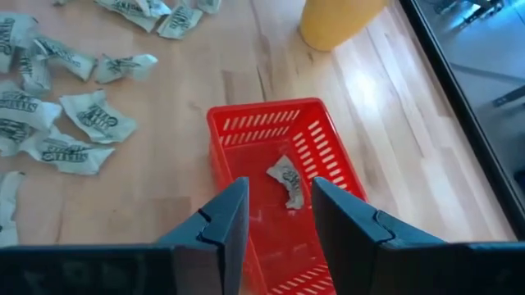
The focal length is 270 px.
Gripper needs to line up with the green-and-white packet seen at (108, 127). Right or left?

Left

Is the red basket seen at (261, 131) located left of the jaws in this frame?

Yes

Suppose the gripper extends 6 cm forward. Do the fingertips end up short of the point level with the red basket seen at (261, 131)?

Yes

